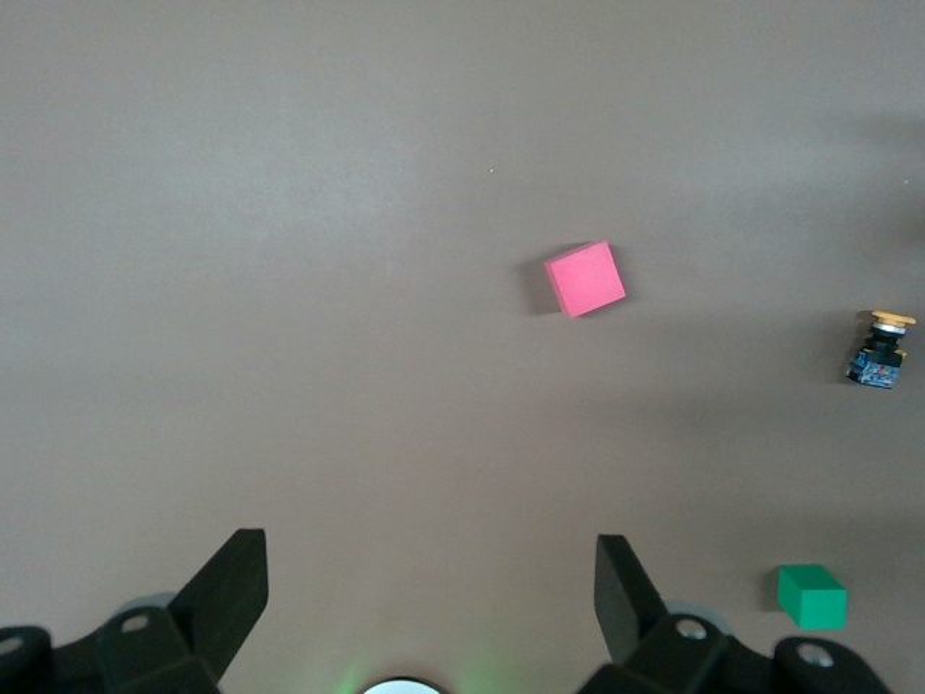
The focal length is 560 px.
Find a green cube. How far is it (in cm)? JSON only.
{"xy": [811, 596], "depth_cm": 61.3}
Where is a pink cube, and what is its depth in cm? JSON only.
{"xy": [583, 273], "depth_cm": 55.7}
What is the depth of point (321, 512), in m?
0.665
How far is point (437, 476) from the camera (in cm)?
65.2
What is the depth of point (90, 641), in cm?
10.7
